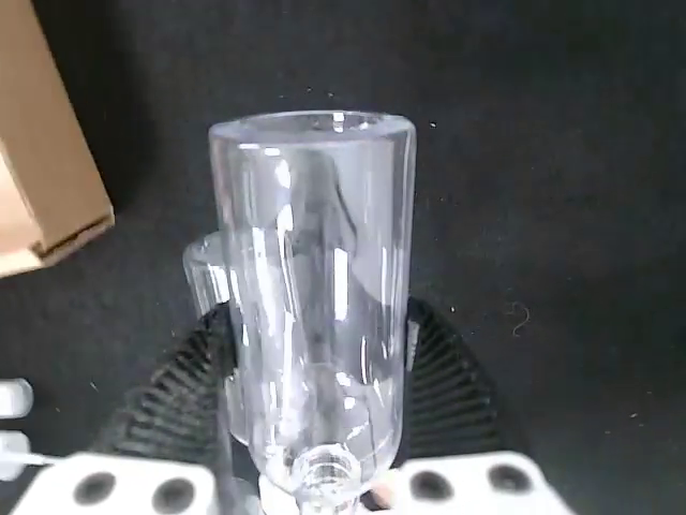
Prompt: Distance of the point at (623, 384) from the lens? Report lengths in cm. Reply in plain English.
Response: From where the picture was taken, the point at (623, 384) is about 21.7 cm away.

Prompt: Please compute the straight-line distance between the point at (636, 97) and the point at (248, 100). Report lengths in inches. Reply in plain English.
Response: The point at (636, 97) and the point at (248, 100) are 5.6 in apart.

